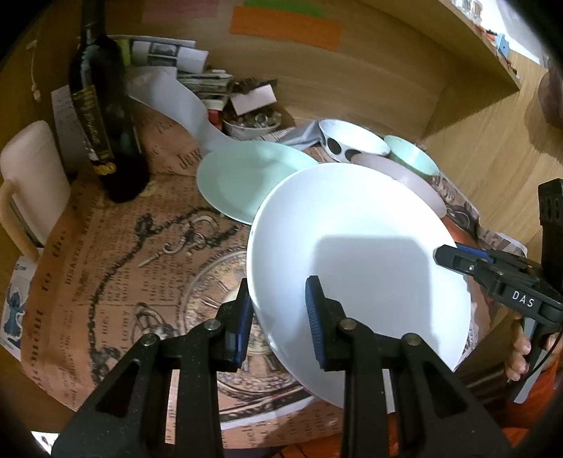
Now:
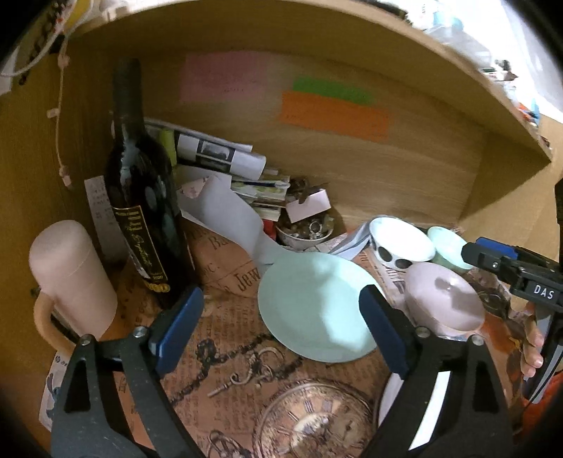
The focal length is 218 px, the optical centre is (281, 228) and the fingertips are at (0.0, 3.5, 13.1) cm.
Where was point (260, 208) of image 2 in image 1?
[206, 99]
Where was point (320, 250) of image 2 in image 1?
[265, 140]
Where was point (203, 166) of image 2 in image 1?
[154, 65]
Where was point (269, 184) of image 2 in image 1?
[214, 77]
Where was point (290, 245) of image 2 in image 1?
[237, 136]
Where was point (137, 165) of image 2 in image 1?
[96, 59]
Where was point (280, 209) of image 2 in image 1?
[225, 99]
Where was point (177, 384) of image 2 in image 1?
[113, 260]
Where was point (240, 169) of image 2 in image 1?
[185, 62]
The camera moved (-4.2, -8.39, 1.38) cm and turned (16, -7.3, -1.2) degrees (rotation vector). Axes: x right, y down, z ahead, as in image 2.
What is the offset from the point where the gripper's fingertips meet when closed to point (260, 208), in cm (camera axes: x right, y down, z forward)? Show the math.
In image 1: (206, 99)
Lens distortion: too large to triangulate
Depth ≈ 31.2 cm
Right of the camera = (x - centre x) × depth / focal length = (260 - 281) × 31.2 / 218 = -3.0 cm
Down from the camera = (y - centre y) × depth / focal length = (208 - 228) × 31.2 / 218 = -2.9 cm
Offset = (right, down, depth) - fingertips = (-3.0, -2.9, 31.2) - (0.0, 3.5, 13.1) = (-3.0, -6.4, 18.1) cm
Is that point where the fingertips would close? no
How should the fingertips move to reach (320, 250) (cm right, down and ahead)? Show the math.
In image 1: (265, 140)
Lens distortion: too large to triangulate
Depth ≈ 35.6 cm
Right of the camera = (x - centre x) × depth / focal length = (320 - 281) × 35.6 / 218 = 6.4 cm
Down from the camera = (y - centre y) × depth / focal length = (250 - 228) × 35.6 / 218 = 3.6 cm
Offset = (right, down, depth) - fingertips = (6.4, 3.6, 35.6) - (0.0, 3.5, 13.1) = (6.4, 0.1, 22.5) cm
Is that point where the fingertips would close? no
